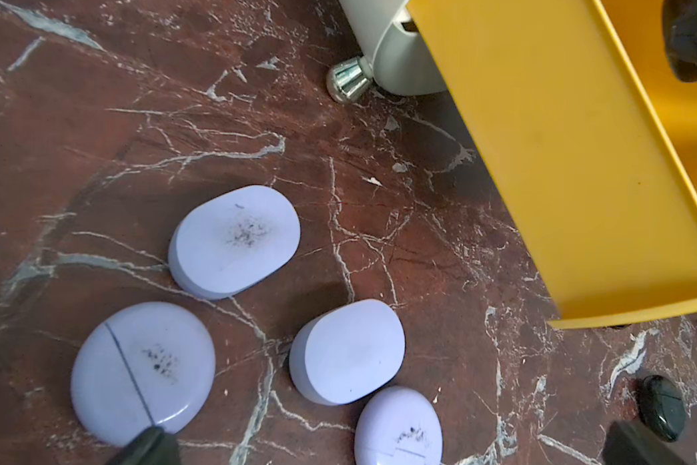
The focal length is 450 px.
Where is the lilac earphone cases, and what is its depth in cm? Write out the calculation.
Position in the image: (347, 351)
Edges: (293, 381), (402, 326)
Size in the image = √((402 - 293)² + (381 - 326)²) = 122 px
Physical size ≈ 6.1 cm
Distance = focal length × physical size / size in the image = 450 × 6.1 / 122 = 22.5 cm
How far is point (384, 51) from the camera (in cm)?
23.2
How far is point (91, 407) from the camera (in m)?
0.158
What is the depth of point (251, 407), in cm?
20.7
